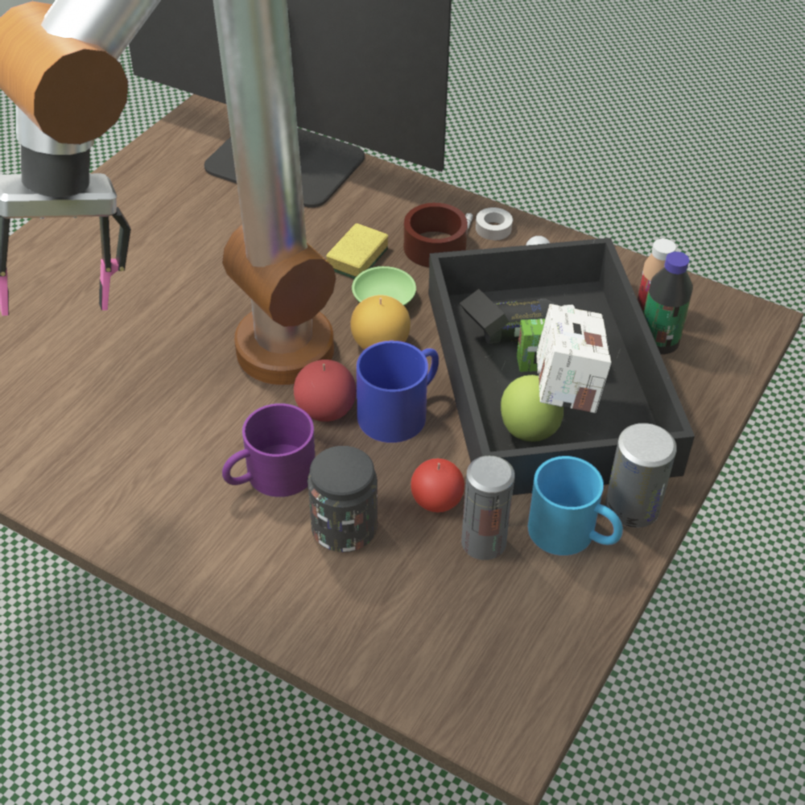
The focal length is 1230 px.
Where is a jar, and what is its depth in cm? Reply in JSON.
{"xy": [343, 498], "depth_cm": 137.7}
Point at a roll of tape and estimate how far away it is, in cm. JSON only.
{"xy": [433, 222], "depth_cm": 185.1}
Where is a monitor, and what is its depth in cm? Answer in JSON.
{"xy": [338, 77], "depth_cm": 180.4}
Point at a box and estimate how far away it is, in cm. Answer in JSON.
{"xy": [572, 358], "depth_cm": 145.2}
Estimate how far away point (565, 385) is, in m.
1.470
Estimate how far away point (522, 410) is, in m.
1.516
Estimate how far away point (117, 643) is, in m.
2.293
